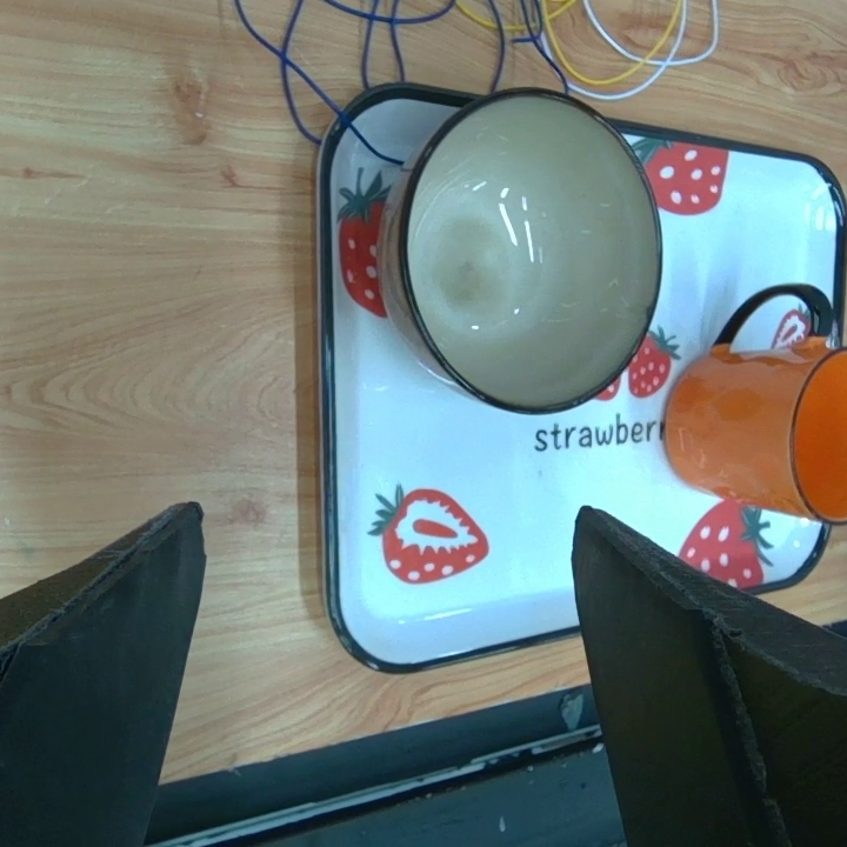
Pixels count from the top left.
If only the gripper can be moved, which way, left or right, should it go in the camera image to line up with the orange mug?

Right.

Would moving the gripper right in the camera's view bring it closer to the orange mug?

Yes.

